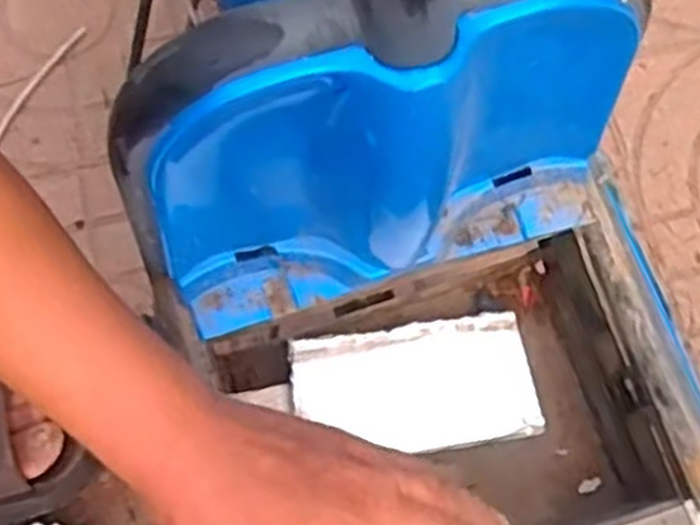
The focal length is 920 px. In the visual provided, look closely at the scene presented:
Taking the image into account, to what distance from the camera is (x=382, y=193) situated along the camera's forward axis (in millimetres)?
439

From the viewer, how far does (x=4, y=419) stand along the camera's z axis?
0.632 metres

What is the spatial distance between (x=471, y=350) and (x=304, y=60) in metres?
0.291

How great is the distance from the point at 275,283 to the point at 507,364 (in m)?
0.169

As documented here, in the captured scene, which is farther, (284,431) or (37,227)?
(284,431)

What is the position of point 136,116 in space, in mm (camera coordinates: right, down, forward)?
(-79, -54, 340)

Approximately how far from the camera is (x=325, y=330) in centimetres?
56.4

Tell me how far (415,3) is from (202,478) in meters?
0.226

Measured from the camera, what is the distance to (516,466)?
0.591 metres

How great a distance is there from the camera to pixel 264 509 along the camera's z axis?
400mm

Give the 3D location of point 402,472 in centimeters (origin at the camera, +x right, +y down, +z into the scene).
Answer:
(2.4, 9.7, 42.8)

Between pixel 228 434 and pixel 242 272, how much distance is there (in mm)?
96

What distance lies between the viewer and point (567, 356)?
1.916ft

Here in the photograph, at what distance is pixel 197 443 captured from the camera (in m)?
0.410

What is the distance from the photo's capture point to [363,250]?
1.549ft

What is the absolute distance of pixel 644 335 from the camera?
19.14 inches

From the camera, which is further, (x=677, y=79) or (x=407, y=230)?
(x=677, y=79)

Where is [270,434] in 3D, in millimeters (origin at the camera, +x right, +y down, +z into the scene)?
(-36, 79, 423)

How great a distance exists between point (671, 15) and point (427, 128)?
540mm

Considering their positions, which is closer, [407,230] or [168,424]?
[168,424]

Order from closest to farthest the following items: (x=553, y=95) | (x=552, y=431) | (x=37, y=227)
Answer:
(x=37, y=227) < (x=553, y=95) < (x=552, y=431)

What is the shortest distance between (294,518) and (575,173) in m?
0.240

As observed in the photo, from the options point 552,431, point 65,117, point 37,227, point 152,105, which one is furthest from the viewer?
point 65,117
